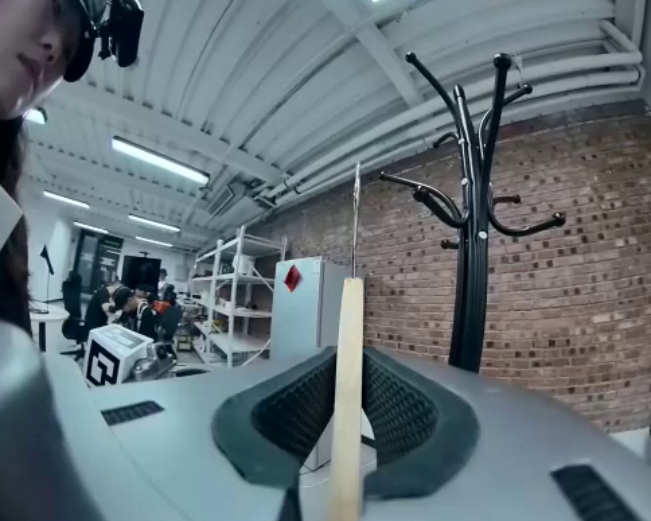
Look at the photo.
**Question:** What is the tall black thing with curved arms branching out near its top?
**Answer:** A coat stand

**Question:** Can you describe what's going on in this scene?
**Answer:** A gripper with dark fingers is holding or lined up with a pale, slim handle that has a thin metal shaft, in a workshop-like room with a brick wall. A black coat stand, white shelving and a pale cabinet stand beyond it, and a few people are gathered in the background. Part of someone's face shows at the upper left.

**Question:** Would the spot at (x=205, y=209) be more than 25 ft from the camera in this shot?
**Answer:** No.

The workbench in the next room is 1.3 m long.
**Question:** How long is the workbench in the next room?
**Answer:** The workbench in the next room is 1.3 m long.

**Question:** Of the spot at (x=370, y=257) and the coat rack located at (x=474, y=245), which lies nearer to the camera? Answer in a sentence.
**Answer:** The nearer one is the coat rack located at (x=474, y=245).

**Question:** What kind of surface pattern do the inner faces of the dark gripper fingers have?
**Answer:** A raised, textured grid

